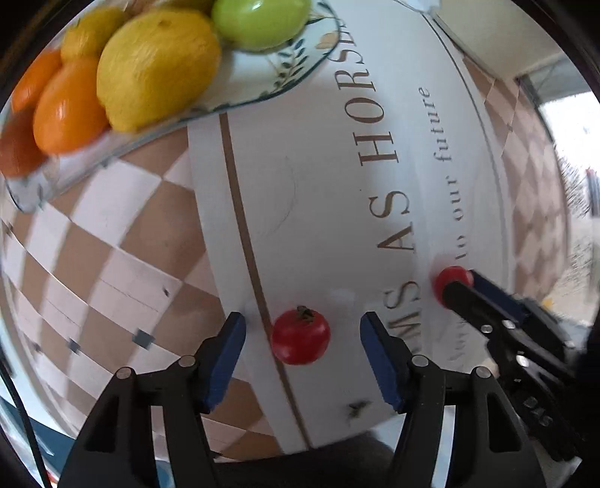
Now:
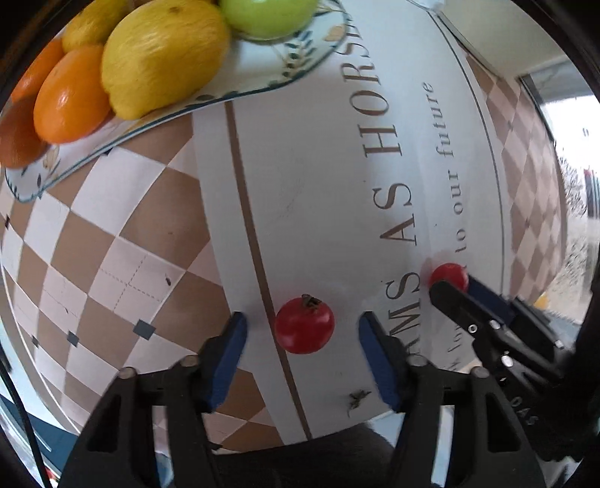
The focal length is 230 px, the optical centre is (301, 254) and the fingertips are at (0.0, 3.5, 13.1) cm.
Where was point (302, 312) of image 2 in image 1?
[298, 323]
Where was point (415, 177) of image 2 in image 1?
[412, 184]
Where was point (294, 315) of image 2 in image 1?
[289, 326]
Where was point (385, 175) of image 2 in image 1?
[382, 183]
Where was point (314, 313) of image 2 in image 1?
[309, 324]
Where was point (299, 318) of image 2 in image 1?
[294, 330]
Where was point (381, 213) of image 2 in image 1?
[378, 221]
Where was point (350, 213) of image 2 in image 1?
[345, 222]
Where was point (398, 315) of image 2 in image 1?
[397, 325]
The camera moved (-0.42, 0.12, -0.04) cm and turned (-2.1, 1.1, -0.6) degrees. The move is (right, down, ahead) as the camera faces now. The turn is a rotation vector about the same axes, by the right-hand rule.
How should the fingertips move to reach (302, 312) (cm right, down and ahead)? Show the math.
In image 1: (298, 323)
Lens distortion: small
Without the rotation = (298, 323) rotated by (2.1, -1.1, 0.6) degrees = (293, 314)
Disparity in x = 293 - 302 = -9 px, too small to triangulate
Depth by eye ≈ 11.2 cm
Right of the camera = (x - centre x) · depth / focal length = (302 - 301) · 11.2 / 230 = 0.0 cm
Down from the camera = (y - centre y) · depth / focal length = (312 - 254) · 11.2 / 230 = 2.8 cm
From the fingertips = (right, down, depth) - fingertips = (0.0, 2.8, 11.2) - (0.0, 3.5, 13.1) = (0.0, -0.7, -1.9) cm
Between the fingers? maybe
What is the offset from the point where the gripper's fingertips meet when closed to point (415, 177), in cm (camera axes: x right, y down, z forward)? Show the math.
In image 1: (412, 184)
Lens distortion: too large to triangulate
Depth by eye ≈ 12.5 cm
Right of the camera ≈ 7.1 cm
Down from the camera ≈ -4.8 cm
From the fingertips = (right, down, depth) - fingertips = (7.1, -4.8, 12.5) - (0.0, 3.5, 13.1) = (7.1, -8.3, -0.6) cm
Between the fingers? no
